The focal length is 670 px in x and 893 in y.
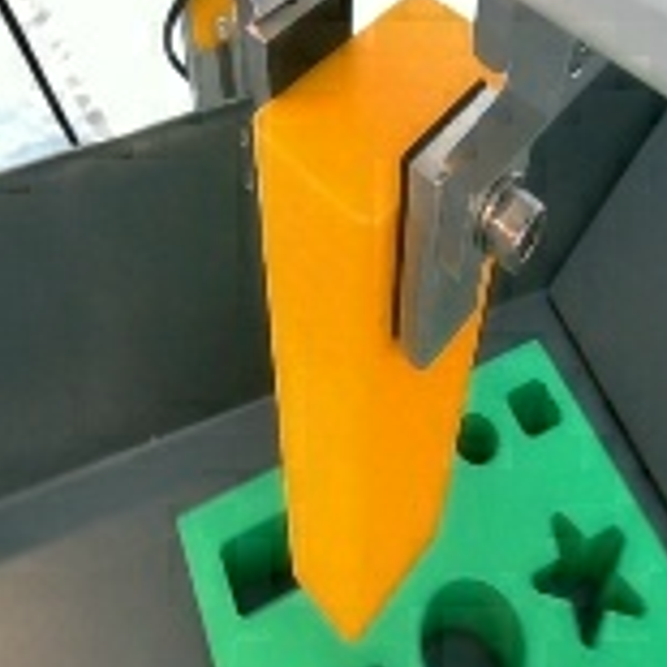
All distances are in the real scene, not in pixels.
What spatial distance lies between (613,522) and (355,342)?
0.269m

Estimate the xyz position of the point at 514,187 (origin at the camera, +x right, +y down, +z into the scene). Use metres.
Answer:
(0.033, -0.020, 0.125)

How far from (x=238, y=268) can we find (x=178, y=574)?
0.463ft

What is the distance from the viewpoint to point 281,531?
0.364m

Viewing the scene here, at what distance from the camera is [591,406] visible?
0.445 metres

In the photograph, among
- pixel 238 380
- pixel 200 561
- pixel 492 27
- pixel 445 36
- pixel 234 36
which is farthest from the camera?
pixel 238 380

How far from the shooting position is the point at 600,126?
43.9 centimetres

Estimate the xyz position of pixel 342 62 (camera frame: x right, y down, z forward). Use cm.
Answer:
(0.2, -3.9, 13.2)

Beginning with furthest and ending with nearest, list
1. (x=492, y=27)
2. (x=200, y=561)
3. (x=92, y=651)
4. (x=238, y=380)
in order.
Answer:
(x=238, y=380) > (x=92, y=651) > (x=200, y=561) > (x=492, y=27)

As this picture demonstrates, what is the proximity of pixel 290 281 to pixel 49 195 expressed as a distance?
25.7 centimetres

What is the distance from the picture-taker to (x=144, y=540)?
39.9 centimetres

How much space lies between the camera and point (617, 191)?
45.8 centimetres

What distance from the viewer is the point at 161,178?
0.369 metres

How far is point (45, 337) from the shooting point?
14.99 inches

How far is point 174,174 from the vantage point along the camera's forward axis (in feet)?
1.219

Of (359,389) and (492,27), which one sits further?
(359,389)

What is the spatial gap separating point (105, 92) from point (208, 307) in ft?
0.457

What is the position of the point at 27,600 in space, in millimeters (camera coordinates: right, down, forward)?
(-178, 117, 380)

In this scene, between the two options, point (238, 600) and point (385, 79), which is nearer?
point (385, 79)

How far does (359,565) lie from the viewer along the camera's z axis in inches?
7.50

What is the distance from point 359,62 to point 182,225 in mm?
268

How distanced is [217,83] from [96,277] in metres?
0.117

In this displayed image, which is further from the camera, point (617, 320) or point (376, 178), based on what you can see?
point (617, 320)
